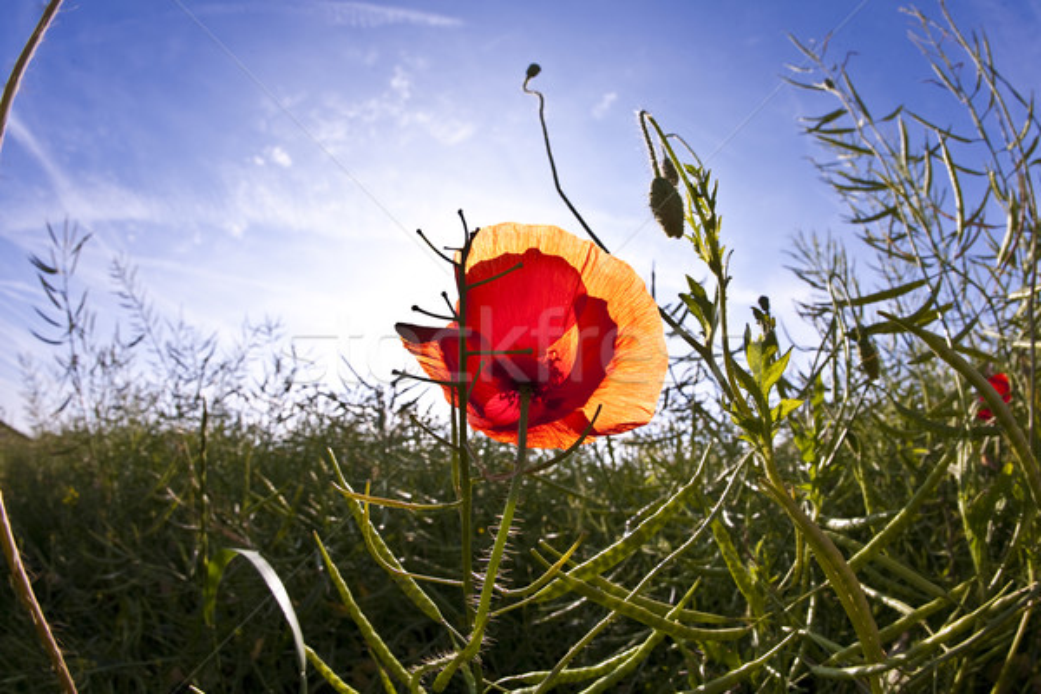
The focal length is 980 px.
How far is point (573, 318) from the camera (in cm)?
26.4
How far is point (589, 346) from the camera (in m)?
0.264
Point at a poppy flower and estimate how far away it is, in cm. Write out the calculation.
Pixel: (547, 339)
Endpoints: (398, 325), (661, 384)
Apparent size = √((661 − 398)² + (384 − 325)²) = 270 px
Physical size ≈ 7.2 cm
Distance = focal length × physical size / apparent size = 980 × 7.2 / 270 = 26.1 cm
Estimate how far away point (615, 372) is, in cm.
26.8
